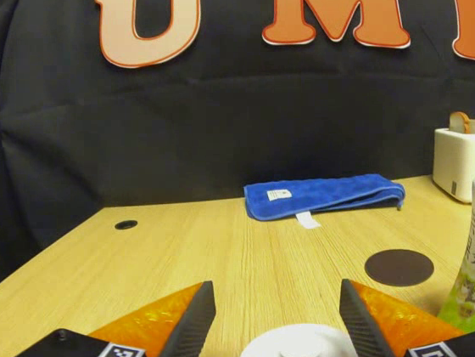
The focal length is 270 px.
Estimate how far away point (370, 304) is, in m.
0.11
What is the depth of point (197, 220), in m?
0.55
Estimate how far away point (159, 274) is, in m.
0.33
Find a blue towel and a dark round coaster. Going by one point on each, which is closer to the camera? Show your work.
Blue towel: at (279, 198), depth ~ 58.9 cm
Dark round coaster: at (399, 268), depth ~ 29.1 cm
Depths: 29.1 < 58.9
Closer: dark round coaster
